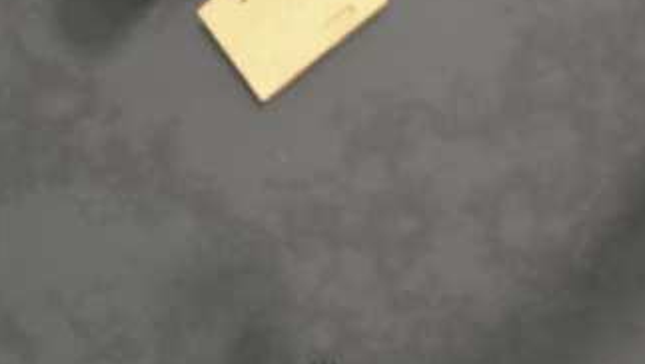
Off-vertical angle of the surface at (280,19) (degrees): 90
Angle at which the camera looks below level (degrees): 83
